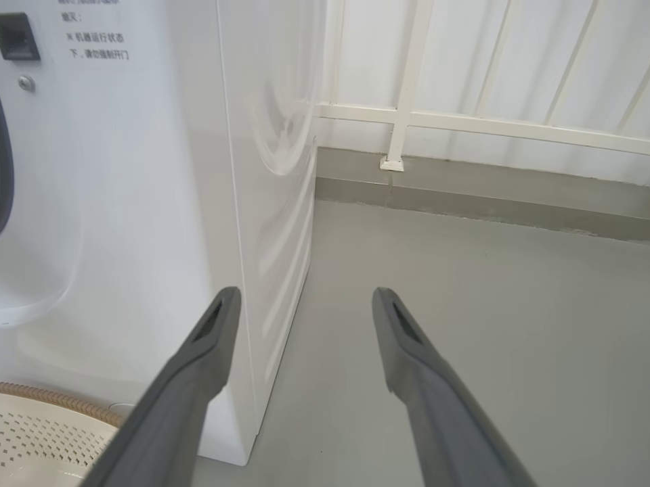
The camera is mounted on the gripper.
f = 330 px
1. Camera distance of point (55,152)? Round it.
Maybe 7 in.
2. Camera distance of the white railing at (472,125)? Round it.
Maybe 35 in.
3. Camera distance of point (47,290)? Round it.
Maybe 10 in.
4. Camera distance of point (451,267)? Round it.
Maybe 30 in.
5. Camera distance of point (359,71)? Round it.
Maybe 35 in.
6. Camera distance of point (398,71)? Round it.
Maybe 34 in.
